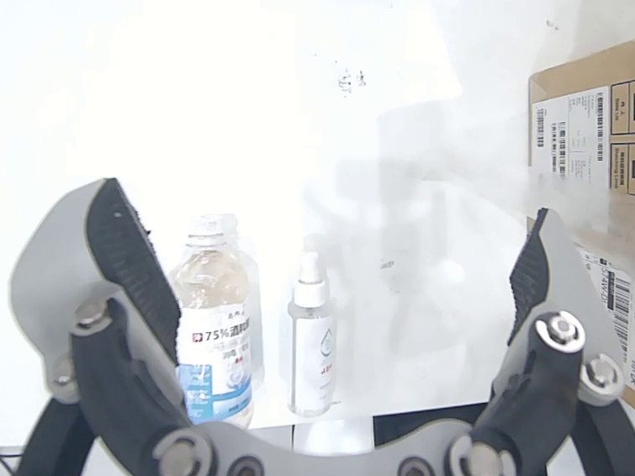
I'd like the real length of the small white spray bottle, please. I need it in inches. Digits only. 5.6
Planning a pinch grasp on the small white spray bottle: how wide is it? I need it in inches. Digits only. 1.4
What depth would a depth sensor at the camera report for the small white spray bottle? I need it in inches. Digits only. 13.2
